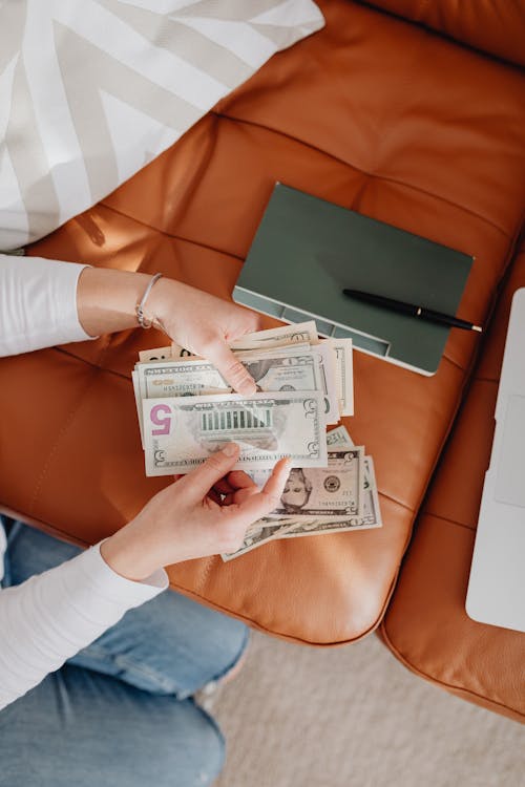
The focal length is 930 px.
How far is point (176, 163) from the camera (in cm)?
88.9
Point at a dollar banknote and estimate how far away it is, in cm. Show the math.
Position in the image: (215, 383)
Edges: (140, 381), (320, 370)
Span in the image = √((320 - 140)² + (381 - 370)²) = 180 px
Actual span ≈ 16.2 cm
Depth = focal length · actual span / span in the image = 930 · 16.2 / 180 = 83.7 cm
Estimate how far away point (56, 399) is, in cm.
84.6
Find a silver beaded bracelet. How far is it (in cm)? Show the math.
Position in the image: (143, 301)
Edges: (141, 326), (155, 273)
Span in the image = √((155 - 141)² + (326 - 273)²) = 55 px
Actual span ≈ 4.9 cm
Depth = focal length · actual span / span in the image = 930 · 4.9 / 55 = 82.9 cm
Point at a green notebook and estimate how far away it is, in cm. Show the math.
Position in the image: (355, 261)
Edges: (254, 240), (454, 314)
Span in the image = √((454 - 254)² + (314 - 240)²) = 213 px
Actual span ≈ 19.6 cm
Depth = focal length · actual span / span in the image = 930 · 19.6 / 213 = 85.6 cm
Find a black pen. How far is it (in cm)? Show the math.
Position in the image: (412, 310)
Edges: (342, 291), (482, 328)
Span in the image = √((482 - 342)² + (328 - 291)²) = 145 px
Actual span ≈ 13.1 cm
Depth = focal length · actual span / span in the image = 930 · 13.1 / 145 = 84.0 cm
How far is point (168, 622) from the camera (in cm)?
94.9
